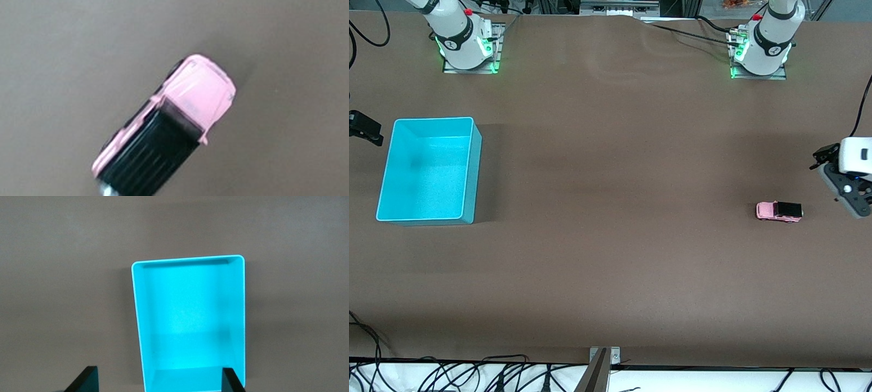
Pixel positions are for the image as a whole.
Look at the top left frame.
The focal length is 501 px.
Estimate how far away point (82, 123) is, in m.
0.392
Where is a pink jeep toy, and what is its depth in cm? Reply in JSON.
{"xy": [171, 129], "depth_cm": 37.3}
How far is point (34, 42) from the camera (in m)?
0.375
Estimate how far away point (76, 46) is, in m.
0.380
